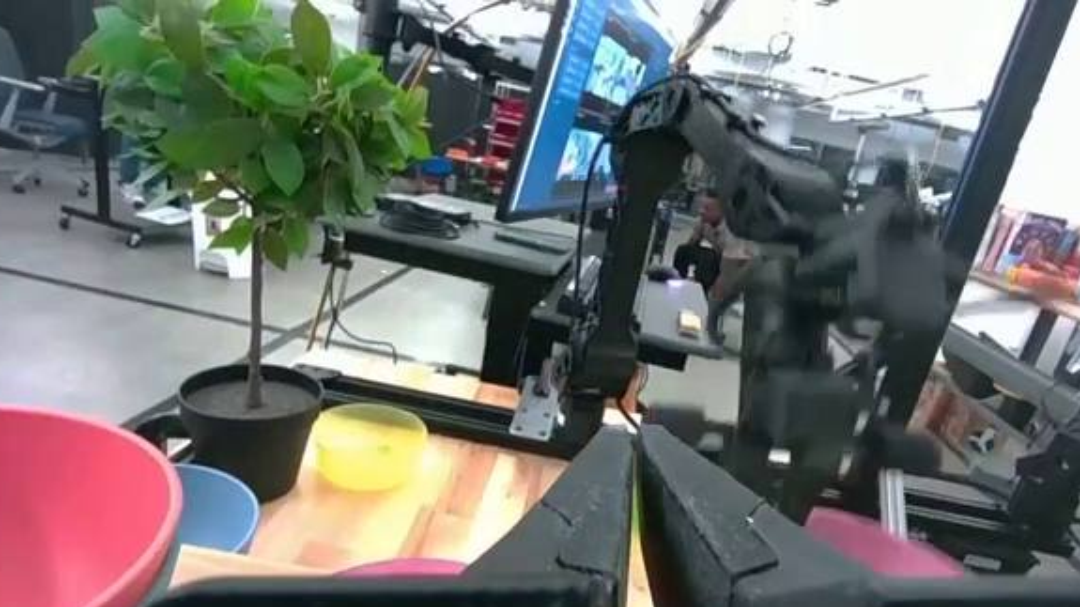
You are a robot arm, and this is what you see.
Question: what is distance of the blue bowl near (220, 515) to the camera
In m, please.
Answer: 0.459 meters.

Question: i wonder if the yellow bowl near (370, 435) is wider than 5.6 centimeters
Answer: Yes.

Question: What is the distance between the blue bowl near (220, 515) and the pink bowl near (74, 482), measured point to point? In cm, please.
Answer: 25.3 centimeters.

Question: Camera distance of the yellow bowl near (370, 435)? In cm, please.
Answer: 67.9 centimeters.

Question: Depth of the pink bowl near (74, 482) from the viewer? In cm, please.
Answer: 23.1 centimeters.

